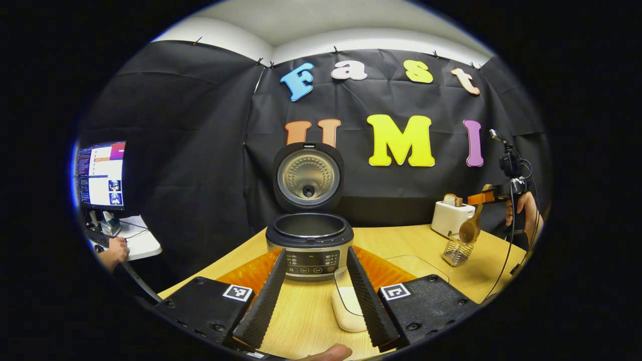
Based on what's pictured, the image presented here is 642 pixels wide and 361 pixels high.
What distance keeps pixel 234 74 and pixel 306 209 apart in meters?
1.08

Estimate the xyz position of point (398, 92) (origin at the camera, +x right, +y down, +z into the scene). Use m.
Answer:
(0.419, -0.544, 0.638)

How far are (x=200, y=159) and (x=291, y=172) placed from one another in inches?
22.83

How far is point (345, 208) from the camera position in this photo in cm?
76.2

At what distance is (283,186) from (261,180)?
0.46 meters

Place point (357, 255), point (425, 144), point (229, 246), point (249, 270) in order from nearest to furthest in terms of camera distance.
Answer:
point (249, 270) → point (357, 255) → point (425, 144) → point (229, 246)

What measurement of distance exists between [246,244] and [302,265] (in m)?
0.32

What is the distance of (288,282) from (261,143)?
788 mm

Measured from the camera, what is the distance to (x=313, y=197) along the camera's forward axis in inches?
19.24

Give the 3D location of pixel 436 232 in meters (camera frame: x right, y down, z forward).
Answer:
(0.539, 0.265, 0.558)

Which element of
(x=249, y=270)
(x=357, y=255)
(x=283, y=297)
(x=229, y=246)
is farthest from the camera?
(x=229, y=246)

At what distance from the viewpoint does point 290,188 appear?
1.566 feet

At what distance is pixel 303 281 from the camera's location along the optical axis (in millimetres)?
308

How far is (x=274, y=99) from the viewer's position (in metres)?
0.87

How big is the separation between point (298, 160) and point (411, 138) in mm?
554

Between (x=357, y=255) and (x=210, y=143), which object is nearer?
(x=357, y=255)

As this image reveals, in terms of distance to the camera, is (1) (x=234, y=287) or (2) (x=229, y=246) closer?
(1) (x=234, y=287)

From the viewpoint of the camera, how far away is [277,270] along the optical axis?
101 millimetres

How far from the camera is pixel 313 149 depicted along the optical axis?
0.42 metres

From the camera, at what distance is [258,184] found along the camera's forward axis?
0.87 metres

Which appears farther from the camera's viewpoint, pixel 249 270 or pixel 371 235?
pixel 371 235

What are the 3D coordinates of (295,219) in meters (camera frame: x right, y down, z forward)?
(-0.064, 0.111, 0.403)

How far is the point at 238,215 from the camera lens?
2.716ft
